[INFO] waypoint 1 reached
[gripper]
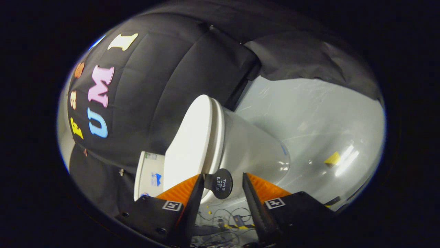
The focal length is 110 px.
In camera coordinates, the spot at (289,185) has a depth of 39.7 cm.
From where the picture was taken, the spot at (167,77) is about 63.7 cm away.
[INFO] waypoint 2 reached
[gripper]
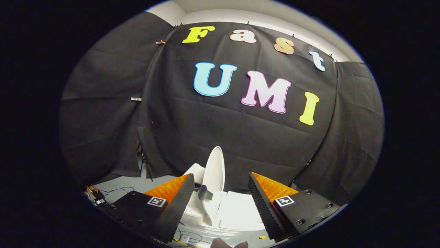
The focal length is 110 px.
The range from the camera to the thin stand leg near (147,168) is 112.3 cm.
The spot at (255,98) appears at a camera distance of 82.2 cm.
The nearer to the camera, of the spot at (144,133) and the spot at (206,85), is the spot at (206,85).
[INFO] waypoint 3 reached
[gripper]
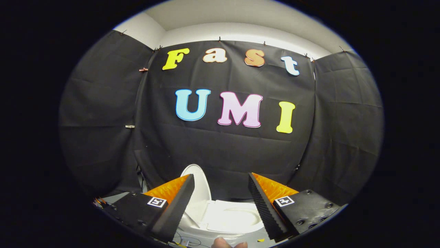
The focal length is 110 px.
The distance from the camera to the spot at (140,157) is 102.0 cm.
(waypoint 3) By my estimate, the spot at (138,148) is 101.0 cm from the camera.
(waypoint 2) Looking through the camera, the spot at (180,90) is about 89.7 cm away.
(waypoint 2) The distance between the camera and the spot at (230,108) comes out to 87.3 cm.
